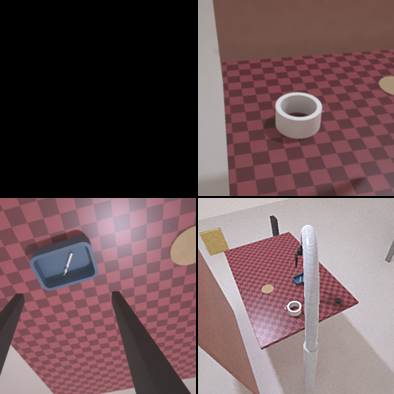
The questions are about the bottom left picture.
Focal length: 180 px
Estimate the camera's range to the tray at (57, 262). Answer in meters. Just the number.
0.386
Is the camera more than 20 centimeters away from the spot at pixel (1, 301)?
yes
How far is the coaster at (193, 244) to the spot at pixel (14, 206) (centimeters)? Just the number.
37.5
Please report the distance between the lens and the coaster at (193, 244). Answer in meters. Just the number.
0.411
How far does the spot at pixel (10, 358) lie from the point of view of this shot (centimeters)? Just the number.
227.5
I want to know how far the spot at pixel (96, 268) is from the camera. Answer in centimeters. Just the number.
37.7
